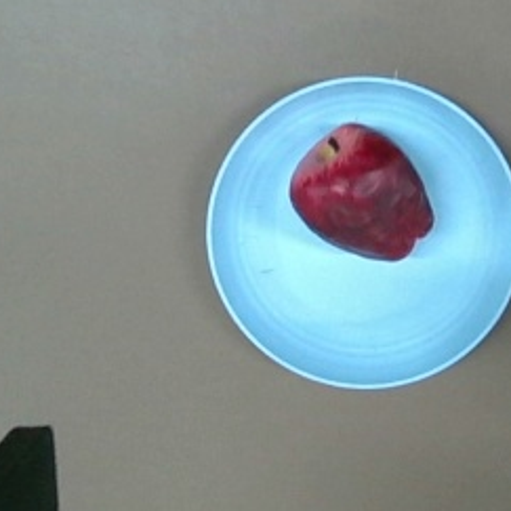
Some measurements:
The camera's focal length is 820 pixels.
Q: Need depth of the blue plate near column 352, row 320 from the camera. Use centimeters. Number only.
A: 54.3
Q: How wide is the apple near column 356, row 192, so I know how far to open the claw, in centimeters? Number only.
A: 8.3
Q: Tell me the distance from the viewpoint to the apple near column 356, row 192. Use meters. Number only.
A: 0.457
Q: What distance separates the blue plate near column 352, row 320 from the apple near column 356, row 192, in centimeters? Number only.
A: 12.3
